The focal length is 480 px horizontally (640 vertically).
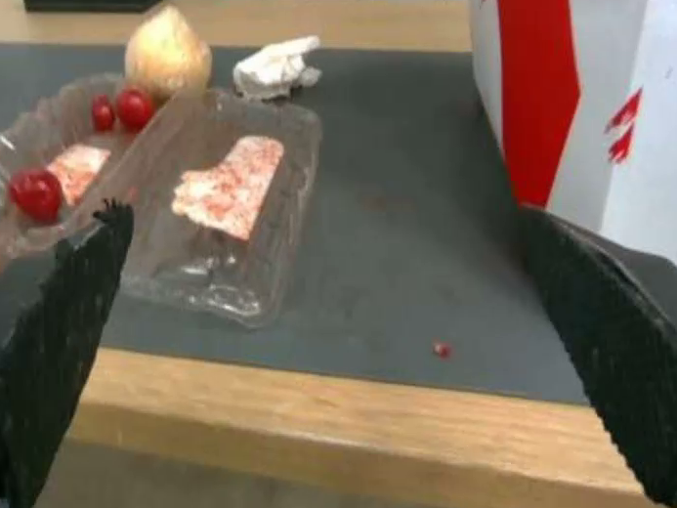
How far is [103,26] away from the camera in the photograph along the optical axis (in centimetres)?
62.5

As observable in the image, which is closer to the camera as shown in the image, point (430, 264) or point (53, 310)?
point (53, 310)

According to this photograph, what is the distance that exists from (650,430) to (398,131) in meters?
0.32

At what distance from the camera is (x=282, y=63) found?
0.43 meters

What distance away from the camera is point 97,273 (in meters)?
0.10

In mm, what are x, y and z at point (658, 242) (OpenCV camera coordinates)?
(133, -4, 210)

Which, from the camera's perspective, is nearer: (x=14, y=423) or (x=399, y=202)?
(x=14, y=423)

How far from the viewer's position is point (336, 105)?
16.89 inches

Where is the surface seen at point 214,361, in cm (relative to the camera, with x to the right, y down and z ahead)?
(-5.9, 3.8, 22.1)

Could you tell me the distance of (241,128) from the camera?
1.225ft

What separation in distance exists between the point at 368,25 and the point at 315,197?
36.3 cm

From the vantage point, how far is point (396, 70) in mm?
494

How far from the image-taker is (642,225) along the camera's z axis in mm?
209

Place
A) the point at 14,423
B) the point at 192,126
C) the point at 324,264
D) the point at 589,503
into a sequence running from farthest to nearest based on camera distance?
1. the point at 192,126
2. the point at 324,264
3. the point at 589,503
4. the point at 14,423

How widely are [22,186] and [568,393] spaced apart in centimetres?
30.4

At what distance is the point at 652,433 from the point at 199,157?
0.987 ft

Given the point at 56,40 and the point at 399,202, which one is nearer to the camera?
the point at 399,202

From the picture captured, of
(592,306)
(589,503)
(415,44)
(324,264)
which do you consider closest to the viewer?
(592,306)

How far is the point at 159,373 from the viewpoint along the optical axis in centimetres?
21.6

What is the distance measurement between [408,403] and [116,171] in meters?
0.21

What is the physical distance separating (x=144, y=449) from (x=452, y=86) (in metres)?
0.37

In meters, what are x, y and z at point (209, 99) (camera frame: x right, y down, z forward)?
(-0.112, -0.101, 0.400)

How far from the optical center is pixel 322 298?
0.26 meters
